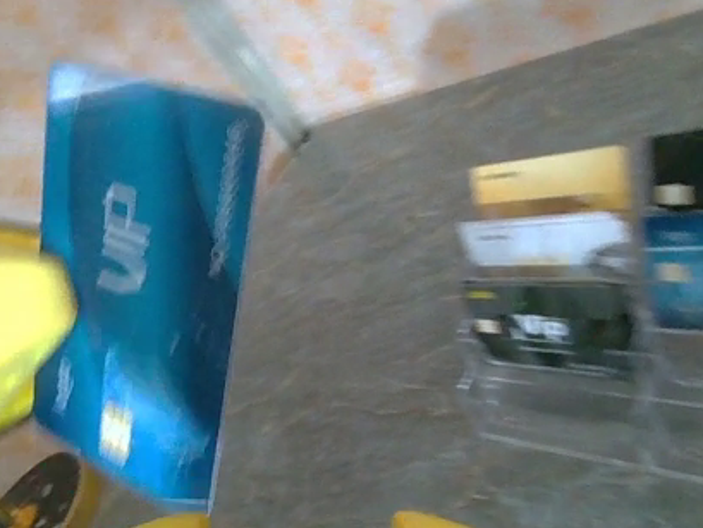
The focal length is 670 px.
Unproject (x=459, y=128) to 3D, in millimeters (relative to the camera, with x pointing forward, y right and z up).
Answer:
(679, 106, 134)

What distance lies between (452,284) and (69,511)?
1.233 ft

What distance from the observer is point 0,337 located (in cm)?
13.5

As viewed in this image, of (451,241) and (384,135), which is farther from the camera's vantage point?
(384,135)

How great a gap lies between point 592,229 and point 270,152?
67.3cm

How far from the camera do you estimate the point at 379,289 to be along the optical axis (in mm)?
563

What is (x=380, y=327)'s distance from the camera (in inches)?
20.65

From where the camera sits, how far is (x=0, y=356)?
0.445 feet

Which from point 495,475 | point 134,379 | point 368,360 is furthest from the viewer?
point 368,360

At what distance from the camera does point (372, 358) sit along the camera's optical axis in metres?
0.502

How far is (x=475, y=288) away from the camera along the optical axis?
1.239 feet

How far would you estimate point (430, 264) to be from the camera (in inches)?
21.48

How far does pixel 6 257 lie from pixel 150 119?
0.158 feet

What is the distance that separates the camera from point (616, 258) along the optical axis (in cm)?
32.8

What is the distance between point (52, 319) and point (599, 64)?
0.586m

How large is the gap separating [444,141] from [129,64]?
0.405m

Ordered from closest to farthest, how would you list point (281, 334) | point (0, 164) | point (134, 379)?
point (134, 379) < point (281, 334) < point (0, 164)

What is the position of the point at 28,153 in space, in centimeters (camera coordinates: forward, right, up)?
(72.3, -35.8, 12.2)

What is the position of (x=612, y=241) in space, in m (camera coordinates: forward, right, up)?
(0.326, 0.122, 0.010)

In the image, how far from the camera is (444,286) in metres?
0.515

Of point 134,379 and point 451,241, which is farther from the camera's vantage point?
point 451,241

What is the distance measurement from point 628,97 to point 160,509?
0.496 m
